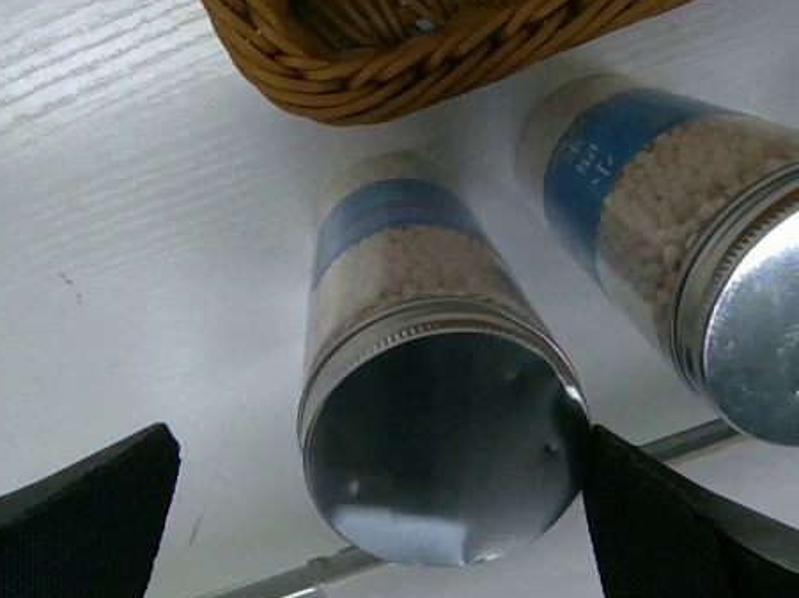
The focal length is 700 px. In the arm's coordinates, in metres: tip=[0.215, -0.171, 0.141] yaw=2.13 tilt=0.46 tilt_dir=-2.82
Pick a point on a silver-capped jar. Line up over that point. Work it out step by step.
Silver-capped jar: pixel (789, 264)
Where the gripper would land: (373, 432)
Offset right in the image: about 0.074 m
Offset up in the image: about 0.041 m
Image right, in the arm's axes = (cos(yaw), sin(yaw)) = (cos(2.13), sin(2.13)) = (-0.531, 0.848)
Image up, in the arm's axes = (-sin(yaw), cos(yaw)) = (-0.848, -0.531)
Move = offset right * image right + offset up * image up = 0.074 * (-0.531, 0.848) + 0.041 * (-0.848, -0.531) = (-0.074, 0.041) m
Goal = tip + move = (0.215, -0.171) + (-0.074, 0.041) = (0.141, -0.130) m
Distance to move = sqrt((-0.074)^2 + 0.041^2) = 0.085 m
Already lined up (within 0.02 m)? 0.085 >= 0.02, so no
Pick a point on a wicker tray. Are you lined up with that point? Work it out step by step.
Wicker tray: pixel (356, 22)
Where the gripper would land: (373, 432)
Offset right in the image: about 0.004 m
Offset up in the image: about 0.081 m
Image right, in the arm's axes = (cos(yaw), sin(yaw)) = (cos(2.13), sin(2.13)) = (-0.531, 0.848)
Image up, in the arm's axes = (-sin(yaw), cos(yaw)) = (-0.848, -0.531)
Move = offset right * image right + offset up * image up = 0.004 * (-0.531, 0.848) + 0.081 * (-0.848, -0.531) = (-0.071, -0.040) m
Goal = tip + move = (0.215, -0.171) + (-0.071, -0.040) = (0.144, -0.211) m
Distance to move = sqrt((-0.071)^2 + (-0.040)^2) = 0.081 m
Lined up (within 0.02 m)? 0.081 >= 0.02, so no
